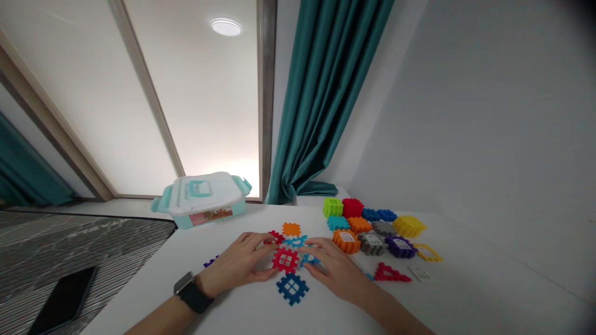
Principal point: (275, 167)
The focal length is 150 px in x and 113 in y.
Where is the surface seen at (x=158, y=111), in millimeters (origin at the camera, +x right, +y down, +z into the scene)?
(-827, -520, 1025)

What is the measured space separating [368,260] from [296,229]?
196mm

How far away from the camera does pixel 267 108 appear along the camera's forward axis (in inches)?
35.81

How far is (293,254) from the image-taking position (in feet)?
1.05

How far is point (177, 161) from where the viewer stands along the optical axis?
1294 millimetres

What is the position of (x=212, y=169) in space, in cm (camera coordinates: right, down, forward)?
(-60.1, 3.6, 138.8)

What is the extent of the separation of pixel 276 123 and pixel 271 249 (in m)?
0.90

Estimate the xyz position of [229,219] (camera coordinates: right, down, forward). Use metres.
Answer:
(-0.151, 0.229, 0.482)

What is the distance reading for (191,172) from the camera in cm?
136.4

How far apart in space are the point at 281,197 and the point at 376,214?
801 mm

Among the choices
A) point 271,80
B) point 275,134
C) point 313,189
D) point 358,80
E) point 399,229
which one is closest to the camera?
point 399,229

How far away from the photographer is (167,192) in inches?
17.37

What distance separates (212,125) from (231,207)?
1.00 metres

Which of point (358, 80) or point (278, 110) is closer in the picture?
point (358, 80)

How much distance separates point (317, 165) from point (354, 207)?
0.61 m

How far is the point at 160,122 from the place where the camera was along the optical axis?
1.07 metres

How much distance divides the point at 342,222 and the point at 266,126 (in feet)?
2.76

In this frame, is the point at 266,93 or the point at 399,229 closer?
the point at 399,229

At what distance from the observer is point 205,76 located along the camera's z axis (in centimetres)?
103.5

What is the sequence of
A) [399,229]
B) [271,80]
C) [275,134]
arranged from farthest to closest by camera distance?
1. [275,134]
2. [271,80]
3. [399,229]

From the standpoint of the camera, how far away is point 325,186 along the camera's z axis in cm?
119.2

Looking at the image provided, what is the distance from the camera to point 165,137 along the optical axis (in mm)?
1153

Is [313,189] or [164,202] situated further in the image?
[313,189]
